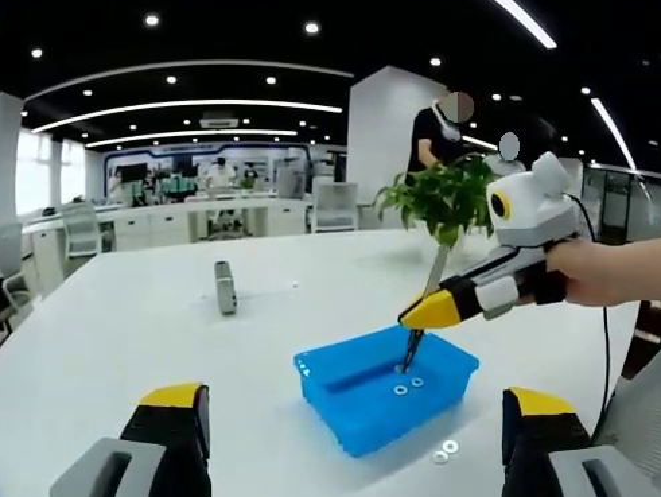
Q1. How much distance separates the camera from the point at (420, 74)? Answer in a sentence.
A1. In this image, the depth of the point at (420, 74) is roughly 313.8 centimeters.

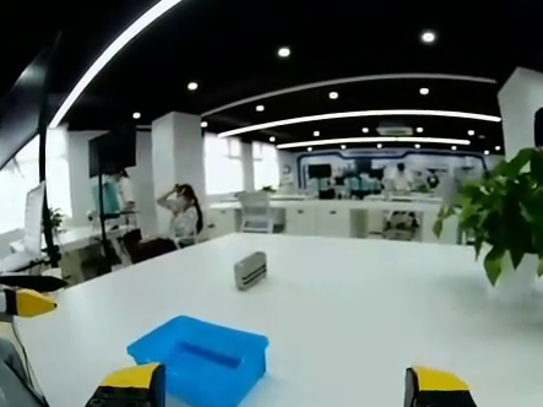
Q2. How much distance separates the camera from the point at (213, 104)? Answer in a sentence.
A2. In this image, the depth of the point at (213, 104) is roughly 417.9 centimeters.

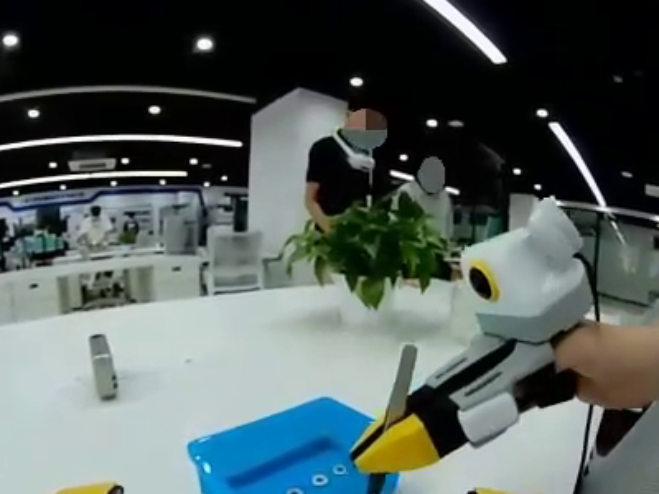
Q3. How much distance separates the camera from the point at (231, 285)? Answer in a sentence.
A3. In this image, the depth of the point at (231, 285) is roughly 293.0 centimeters.

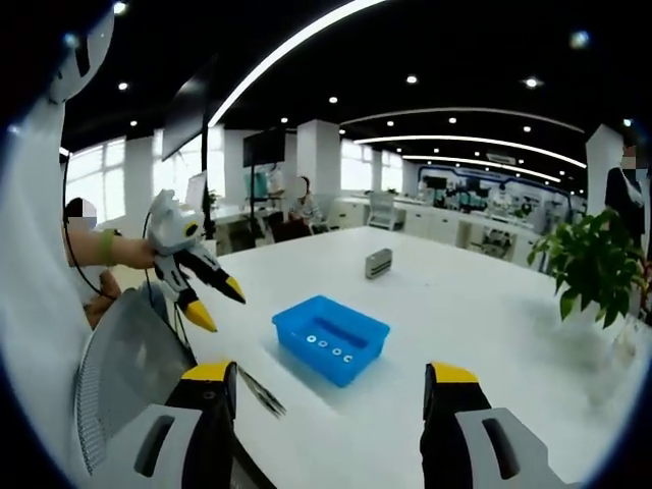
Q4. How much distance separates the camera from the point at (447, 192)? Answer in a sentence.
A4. In this image, the depth of the point at (447, 192) is roughly 477.4 centimeters.

